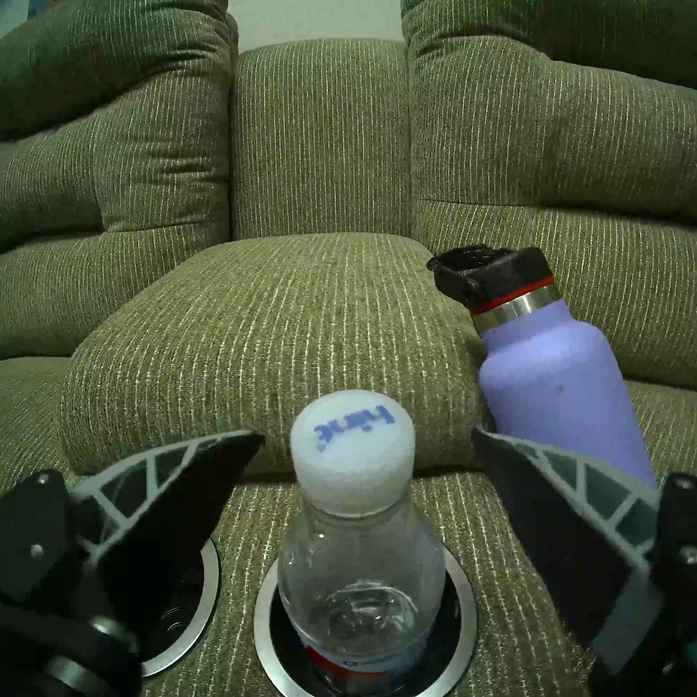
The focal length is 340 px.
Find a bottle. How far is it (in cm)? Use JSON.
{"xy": [553, 388], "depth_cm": 15.6}
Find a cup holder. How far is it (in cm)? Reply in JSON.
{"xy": [285, 659], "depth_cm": 13.2}
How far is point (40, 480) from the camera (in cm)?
5.2
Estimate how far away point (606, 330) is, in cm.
39.4
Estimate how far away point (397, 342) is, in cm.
21.2
